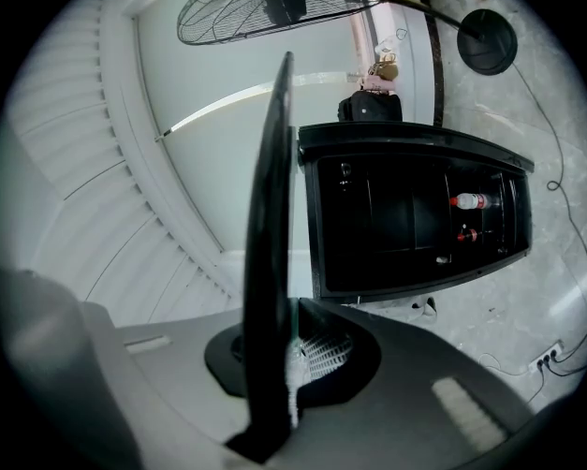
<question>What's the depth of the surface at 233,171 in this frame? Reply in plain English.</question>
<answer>I'd say 1.23 m.</answer>
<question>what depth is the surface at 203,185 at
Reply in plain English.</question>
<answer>Its depth is about 1.36 m.</answer>
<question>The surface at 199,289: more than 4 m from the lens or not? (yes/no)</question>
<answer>no</answer>
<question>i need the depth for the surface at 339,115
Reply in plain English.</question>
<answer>I'd estimate 0.86 m.</answer>
